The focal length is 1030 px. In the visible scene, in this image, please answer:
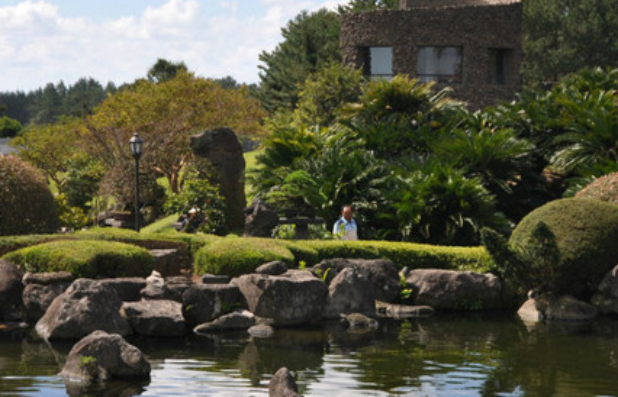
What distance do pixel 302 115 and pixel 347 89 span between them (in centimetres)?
213

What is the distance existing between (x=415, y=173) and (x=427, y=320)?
6.48 metres

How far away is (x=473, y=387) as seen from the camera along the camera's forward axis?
12.6 m

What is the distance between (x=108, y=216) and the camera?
103ft

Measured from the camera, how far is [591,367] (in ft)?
46.7

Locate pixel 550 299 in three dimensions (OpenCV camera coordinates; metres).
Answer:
(4.55, 1.90, 19.71)

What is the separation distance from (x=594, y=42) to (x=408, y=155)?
44.4 meters

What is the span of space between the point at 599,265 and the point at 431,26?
24.2 meters

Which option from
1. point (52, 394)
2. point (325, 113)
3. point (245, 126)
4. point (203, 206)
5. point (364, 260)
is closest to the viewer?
point (52, 394)

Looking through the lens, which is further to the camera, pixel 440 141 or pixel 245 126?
pixel 245 126

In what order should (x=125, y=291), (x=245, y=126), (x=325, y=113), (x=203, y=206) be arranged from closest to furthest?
(x=125, y=291)
(x=203, y=206)
(x=325, y=113)
(x=245, y=126)

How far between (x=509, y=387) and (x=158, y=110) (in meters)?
31.9

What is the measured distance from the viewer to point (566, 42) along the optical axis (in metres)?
68.7

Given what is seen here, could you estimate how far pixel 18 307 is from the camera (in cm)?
1778

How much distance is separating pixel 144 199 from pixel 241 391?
22986 millimetres

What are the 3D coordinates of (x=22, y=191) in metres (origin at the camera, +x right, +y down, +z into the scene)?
(-6.15, -0.14, 21.85)

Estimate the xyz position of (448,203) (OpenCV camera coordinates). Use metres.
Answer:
(3.24, 0.12, 24.16)

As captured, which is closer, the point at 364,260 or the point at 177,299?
the point at 177,299

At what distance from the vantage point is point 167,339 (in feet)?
53.8

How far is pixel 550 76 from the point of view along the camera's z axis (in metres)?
70.1

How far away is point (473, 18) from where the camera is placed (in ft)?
140

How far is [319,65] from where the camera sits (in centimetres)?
6000

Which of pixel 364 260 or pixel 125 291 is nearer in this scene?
pixel 125 291
